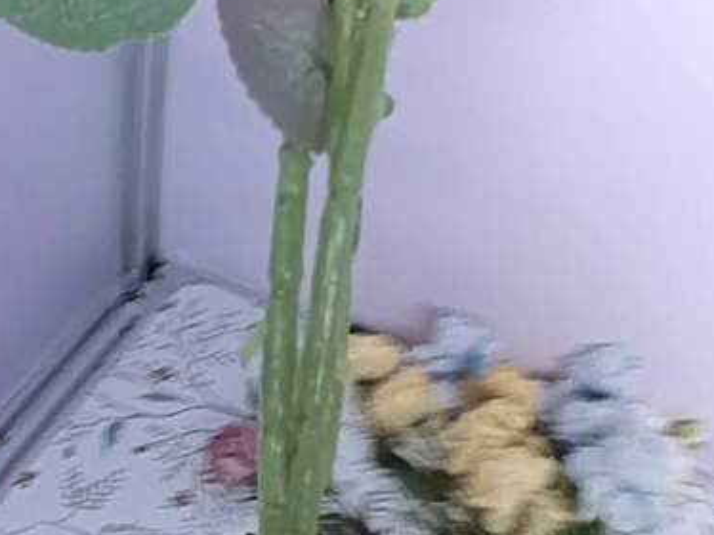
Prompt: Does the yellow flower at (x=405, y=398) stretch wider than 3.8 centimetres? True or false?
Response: true

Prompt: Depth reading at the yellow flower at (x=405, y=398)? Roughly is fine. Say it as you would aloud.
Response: forty-seven centimetres

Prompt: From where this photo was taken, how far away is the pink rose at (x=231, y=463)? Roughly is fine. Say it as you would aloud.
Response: forty-four centimetres

